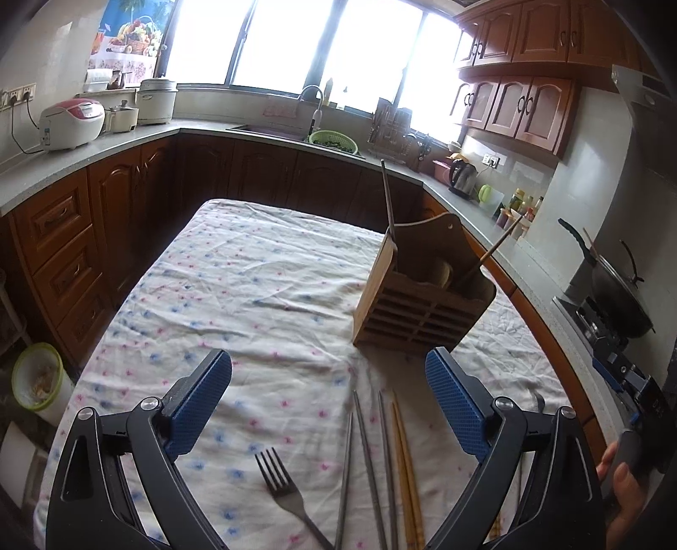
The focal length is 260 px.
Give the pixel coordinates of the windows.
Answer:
(295,42)

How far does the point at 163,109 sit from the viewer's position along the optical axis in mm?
1095

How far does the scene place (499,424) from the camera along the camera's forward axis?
5.8 centimetres

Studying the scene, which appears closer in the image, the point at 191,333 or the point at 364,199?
the point at 191,333

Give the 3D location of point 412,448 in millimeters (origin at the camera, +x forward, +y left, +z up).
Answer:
(224, -92, -181)

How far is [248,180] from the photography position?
1333 mm

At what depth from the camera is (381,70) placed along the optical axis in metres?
1.534

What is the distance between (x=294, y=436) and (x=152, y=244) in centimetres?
143.4

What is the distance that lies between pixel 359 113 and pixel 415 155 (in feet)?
1.696

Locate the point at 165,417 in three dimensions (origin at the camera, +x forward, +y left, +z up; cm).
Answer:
(6.1, 5.0, -4.3)

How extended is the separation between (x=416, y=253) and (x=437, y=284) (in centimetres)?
5.0

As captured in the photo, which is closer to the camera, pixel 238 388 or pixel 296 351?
pixel 238 388

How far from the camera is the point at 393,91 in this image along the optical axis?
162.8 centimetres

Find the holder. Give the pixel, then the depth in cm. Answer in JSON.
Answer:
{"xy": [419, 292], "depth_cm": 27.6}

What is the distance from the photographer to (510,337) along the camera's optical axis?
0.433 m

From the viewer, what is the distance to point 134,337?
0.234 meters

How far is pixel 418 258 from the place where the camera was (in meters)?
0.315

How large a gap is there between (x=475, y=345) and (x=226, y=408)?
15.47 inches
